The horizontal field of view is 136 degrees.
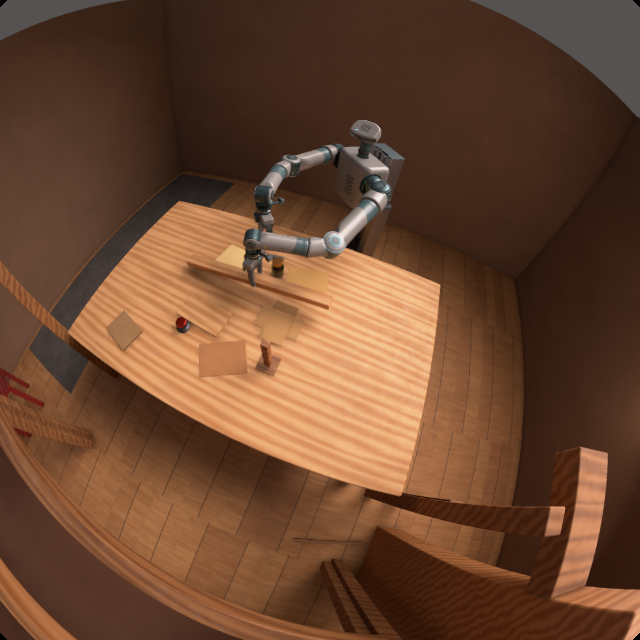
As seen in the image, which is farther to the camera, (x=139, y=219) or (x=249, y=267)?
(x=139, y=219)

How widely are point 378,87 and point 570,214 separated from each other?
7.605 feet

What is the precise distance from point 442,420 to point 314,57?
10.860 ft

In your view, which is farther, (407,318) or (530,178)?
(530,178)

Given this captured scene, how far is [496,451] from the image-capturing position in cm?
173.6

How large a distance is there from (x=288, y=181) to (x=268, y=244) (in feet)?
7.68

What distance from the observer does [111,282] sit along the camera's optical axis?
1.25m

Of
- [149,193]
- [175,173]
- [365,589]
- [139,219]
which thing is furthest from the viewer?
[175,173]

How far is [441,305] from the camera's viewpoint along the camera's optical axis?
7.937 ft

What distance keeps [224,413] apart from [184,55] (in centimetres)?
356.6

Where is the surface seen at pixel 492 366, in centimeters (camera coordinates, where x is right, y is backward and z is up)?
(161.5, -214.5, -43.5)

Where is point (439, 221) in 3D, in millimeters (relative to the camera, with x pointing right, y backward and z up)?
(1333, -2671, 1098)

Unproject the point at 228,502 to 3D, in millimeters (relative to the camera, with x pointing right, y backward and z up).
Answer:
(-592, -1399, -1181)

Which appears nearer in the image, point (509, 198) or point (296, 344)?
point (296, 344)

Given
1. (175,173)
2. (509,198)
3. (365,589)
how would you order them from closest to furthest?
(365,589)
(509,198)
(175,173)

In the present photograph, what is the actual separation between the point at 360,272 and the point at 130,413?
1.89 m

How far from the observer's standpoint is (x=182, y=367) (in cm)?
108.7

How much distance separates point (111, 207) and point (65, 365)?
71.47 inches

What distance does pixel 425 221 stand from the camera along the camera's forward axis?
2.75 m

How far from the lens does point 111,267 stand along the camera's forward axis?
2.19 m

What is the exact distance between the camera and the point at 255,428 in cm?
100.6

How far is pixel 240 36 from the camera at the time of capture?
148.6 cm

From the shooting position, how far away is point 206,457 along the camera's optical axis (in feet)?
5.02
